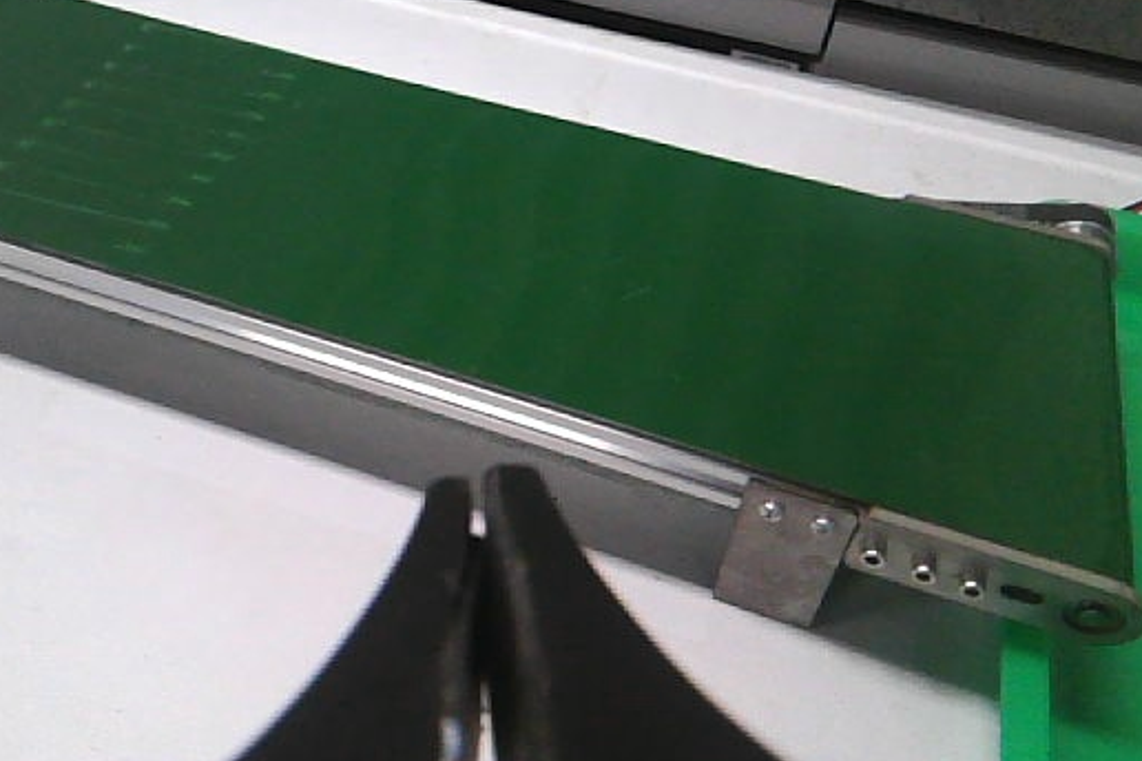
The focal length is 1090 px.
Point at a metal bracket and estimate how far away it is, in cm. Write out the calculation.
Position in the image: (791, 558)
Edge pixels: (732, 536), (834, 571)
Span in pixels = sqrt((834 - 732)^2 + (571 - 536)^2) = 108 px
Real span ≈ 3.3 cm
Depth = focal length * real span / span in pixels = 1090 * 3.3 / 108 = 33.3 cm
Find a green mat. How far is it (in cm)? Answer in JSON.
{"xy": [1101, 728], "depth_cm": 34.8}
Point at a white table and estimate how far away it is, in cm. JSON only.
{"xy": [40, 509], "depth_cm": 39.3}
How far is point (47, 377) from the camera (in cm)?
43.5
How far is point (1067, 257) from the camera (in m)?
0.407
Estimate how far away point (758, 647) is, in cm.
36.8
